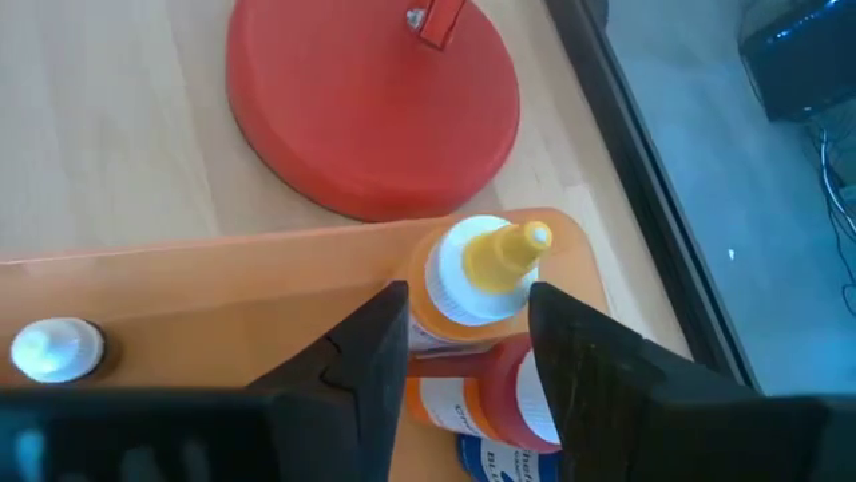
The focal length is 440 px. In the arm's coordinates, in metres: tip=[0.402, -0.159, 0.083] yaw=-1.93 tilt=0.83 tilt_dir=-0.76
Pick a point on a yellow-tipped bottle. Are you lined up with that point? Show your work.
Yellow-tipped bottle: at (471, 283)
Spot straight below the gripper: (471, 314)
Error right in the image ≈ -0.002 m
Error up in the image ≈ 0.007 m
Image right, in the arm's axes = (cos(yaw), sin(yaw)) = (cos(-1.93), sin(-1.93)) = (-0.352, -0.936)
Image up, in the arm's axes = (-sin(yaw), cos(yaw)) = (0.936, -0.352)
Move = error right * image right + error up * image up = -0.002 * (-0.352, -0.936) + 0.007 * (0.936, -0.352) = (0.007, -0.001) m
Target = tip + move = (0.402, -0.159) + (0.007, -0.001) = (0.409, -0.160) m
Distance to move = sqrt(0.007^2 + (-0.001)^2) = 0.007 m
Lined up (within 0.02 m)? 0.007 < 0.02, so yes
